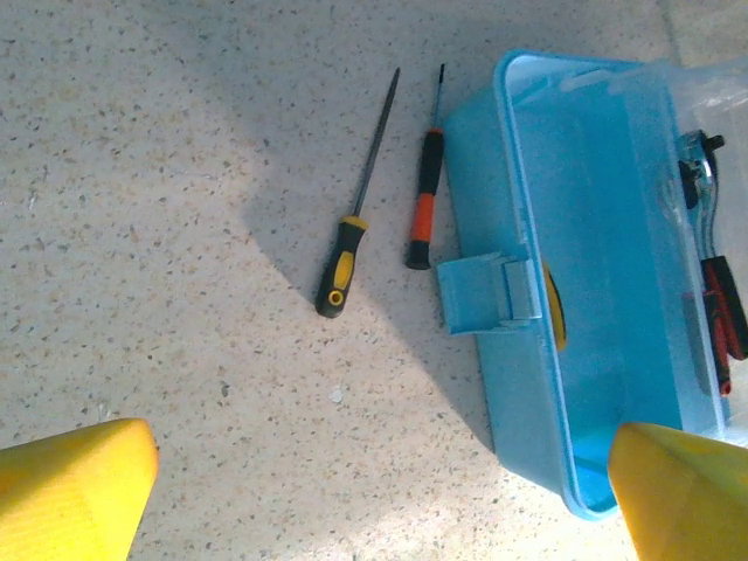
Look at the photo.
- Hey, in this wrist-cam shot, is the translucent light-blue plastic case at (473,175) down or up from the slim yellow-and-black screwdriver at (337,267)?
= up
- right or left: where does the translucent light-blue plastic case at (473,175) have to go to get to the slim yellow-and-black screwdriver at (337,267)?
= left
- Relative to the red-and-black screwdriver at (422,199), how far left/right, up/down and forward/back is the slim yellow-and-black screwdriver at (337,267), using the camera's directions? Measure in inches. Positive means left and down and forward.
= 2.1, 1.8, -1.3
